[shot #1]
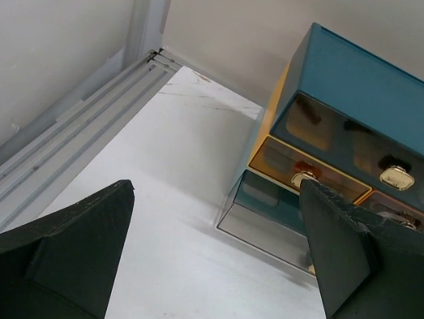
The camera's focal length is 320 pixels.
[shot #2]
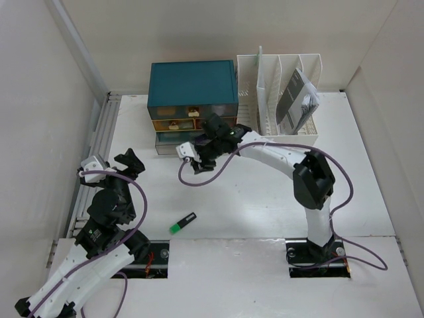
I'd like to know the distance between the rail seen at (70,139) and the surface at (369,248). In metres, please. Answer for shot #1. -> 0.518
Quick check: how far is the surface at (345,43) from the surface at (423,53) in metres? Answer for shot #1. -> 0.181
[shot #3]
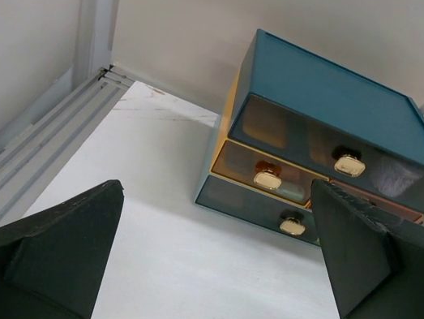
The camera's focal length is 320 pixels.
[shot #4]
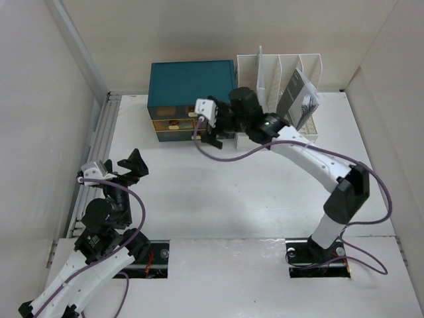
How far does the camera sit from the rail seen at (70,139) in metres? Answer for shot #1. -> 0.518
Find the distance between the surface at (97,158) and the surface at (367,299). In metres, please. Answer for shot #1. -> 0.467
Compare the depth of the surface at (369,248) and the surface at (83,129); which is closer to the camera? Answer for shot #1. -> surface at (369,248)
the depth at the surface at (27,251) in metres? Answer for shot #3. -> 0.083
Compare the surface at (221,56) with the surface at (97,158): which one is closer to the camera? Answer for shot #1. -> surface at (97,158)
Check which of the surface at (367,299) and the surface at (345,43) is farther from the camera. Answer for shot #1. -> surface at (345,43)
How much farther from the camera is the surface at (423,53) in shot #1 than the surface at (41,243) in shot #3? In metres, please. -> 0.474
